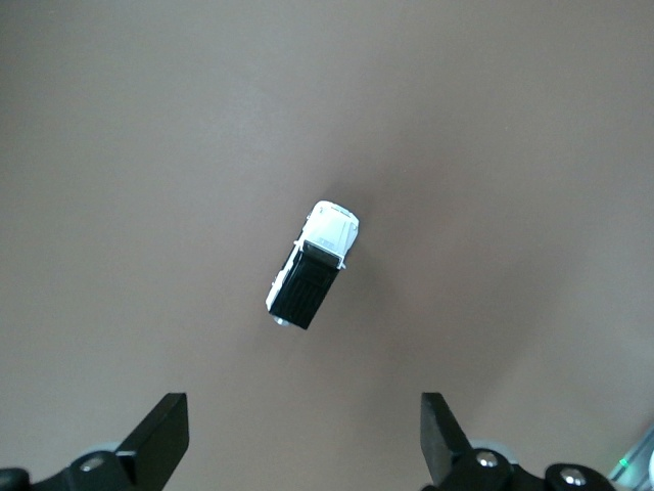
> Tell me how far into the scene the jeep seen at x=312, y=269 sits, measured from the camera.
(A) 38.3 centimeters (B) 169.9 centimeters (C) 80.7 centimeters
(A) 38.3 centimeters
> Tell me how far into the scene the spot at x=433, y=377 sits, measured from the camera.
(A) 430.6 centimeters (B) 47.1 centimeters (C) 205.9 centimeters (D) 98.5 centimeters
(B) 47.1 centimeters
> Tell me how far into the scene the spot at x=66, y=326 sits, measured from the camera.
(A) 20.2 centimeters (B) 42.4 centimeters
(B) 42.4 centimeters
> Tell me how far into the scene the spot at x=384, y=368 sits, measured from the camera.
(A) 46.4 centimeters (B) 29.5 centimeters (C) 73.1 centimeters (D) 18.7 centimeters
(A) 46.4 centimeters
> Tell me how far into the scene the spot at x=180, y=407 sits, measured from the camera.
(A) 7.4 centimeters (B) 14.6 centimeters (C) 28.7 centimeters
(B) 14.6 centimeters
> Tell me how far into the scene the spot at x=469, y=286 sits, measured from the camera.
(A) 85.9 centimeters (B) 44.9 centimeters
(B) 44.9 centimeters
